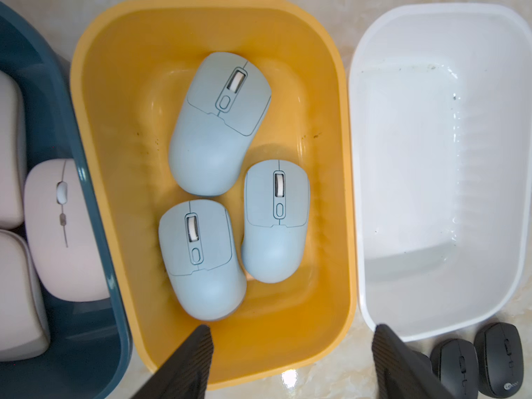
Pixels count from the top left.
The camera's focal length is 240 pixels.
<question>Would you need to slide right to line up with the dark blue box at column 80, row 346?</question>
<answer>nope</answer>
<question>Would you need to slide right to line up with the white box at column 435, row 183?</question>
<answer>yep</answer>
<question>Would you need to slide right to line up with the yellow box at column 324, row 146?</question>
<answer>yep</answer>
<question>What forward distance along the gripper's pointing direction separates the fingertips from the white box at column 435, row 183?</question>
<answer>17.7 cm</answer>
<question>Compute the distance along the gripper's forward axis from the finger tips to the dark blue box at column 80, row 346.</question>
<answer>7.1 cm</answer>
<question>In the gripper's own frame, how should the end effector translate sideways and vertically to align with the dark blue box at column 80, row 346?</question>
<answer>18.9 cm left and 11.0 cm down</answer>
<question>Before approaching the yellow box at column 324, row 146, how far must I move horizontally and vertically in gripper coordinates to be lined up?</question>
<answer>2.5 cm right and 4.1 cm up</answer>
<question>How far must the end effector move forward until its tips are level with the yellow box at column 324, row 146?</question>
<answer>13.3 cm</answer>
